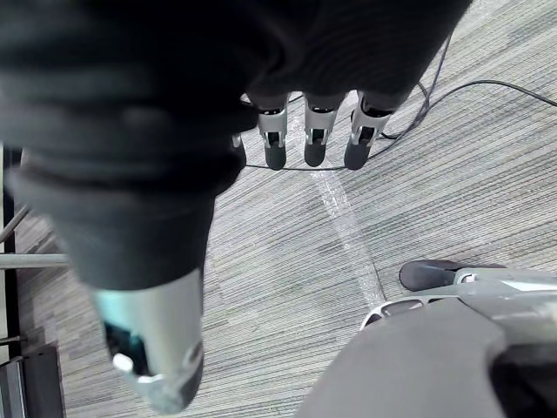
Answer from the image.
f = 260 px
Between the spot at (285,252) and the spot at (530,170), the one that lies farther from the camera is the spot at (285,252).
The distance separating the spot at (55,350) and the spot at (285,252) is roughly 118.5 cm.
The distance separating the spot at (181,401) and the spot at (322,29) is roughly 10.3 cm.
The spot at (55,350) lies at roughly 114.1 cm from the camera.
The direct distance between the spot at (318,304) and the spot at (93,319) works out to 90.6 cm.
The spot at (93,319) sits 101.8 cm from the camera.
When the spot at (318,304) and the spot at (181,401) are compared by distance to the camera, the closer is the spot at (181,401).
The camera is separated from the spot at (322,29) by 5.7 cm.
